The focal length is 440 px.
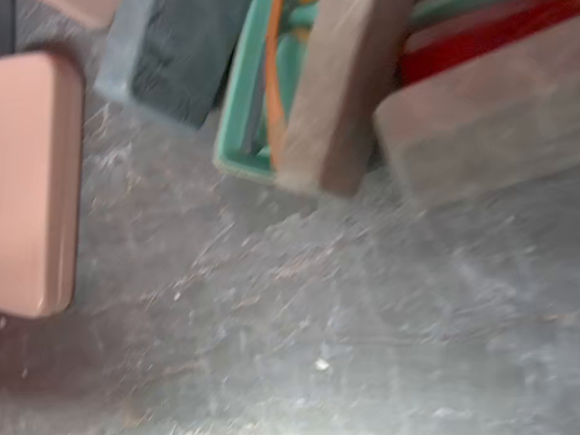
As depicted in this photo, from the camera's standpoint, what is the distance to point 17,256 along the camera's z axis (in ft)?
0.883

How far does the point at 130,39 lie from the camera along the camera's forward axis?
0.180 metres

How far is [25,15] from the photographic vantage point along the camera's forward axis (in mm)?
319

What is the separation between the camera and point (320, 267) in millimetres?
236

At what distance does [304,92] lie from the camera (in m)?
0.155

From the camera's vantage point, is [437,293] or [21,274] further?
[21,274]

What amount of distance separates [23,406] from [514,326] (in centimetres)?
33.3

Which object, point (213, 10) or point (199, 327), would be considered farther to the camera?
point (199, 327)

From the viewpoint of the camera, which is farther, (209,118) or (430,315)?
(209,118)

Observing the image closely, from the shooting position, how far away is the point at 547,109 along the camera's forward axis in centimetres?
14.1

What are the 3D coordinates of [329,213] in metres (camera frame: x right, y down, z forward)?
(0.019, -0.001, 0.237)

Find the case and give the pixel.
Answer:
[284, 65]

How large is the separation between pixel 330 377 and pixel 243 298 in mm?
63

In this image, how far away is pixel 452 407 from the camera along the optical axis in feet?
0.697

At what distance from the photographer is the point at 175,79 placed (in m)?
0.206

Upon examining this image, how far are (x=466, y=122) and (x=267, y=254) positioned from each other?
0.430ft

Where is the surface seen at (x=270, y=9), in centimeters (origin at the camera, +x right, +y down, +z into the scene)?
(-1.2, -9.8, 23.7)

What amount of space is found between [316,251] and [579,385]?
124 mm
